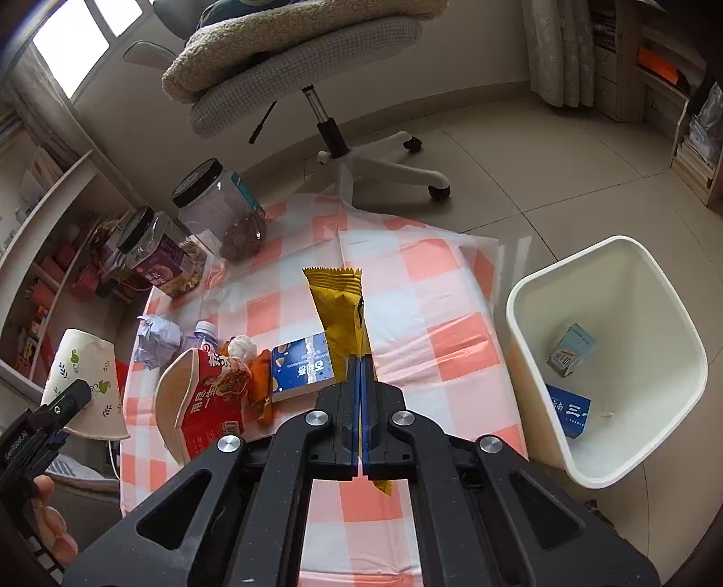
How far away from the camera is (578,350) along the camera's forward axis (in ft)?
1.009

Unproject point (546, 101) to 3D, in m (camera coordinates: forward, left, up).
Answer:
(0.783, -0.800, 0.842)

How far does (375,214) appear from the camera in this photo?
433mm

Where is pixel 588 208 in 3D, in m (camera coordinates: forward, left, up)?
(0.536, -0.607, 0.233)

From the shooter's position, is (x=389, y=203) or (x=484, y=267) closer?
(x=484, y=267)

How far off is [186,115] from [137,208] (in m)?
0.524

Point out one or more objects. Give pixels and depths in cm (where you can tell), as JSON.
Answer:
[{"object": "table", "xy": [452, 325], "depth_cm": 25.2}, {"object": "white bin", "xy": [606, 361]}, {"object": "noodle cup", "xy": [198, 406], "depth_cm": 21.4}, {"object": "yellow wrapper", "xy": [341, 316], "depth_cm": 12.7}]

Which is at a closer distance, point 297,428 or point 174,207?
point 297,428

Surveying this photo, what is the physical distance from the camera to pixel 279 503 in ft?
0.152

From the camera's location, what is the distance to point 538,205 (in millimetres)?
596

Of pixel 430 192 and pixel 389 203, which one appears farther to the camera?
pixel 389 203

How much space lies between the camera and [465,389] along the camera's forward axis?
21.6 cm

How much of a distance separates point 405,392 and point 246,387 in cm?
15.8

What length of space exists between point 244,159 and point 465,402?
1.288 metres

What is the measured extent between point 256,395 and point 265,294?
145 mm

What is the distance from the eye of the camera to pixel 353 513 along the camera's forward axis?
0.610ft

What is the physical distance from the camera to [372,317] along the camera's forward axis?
286 millimetres

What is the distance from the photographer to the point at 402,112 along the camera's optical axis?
102.7 centimetres
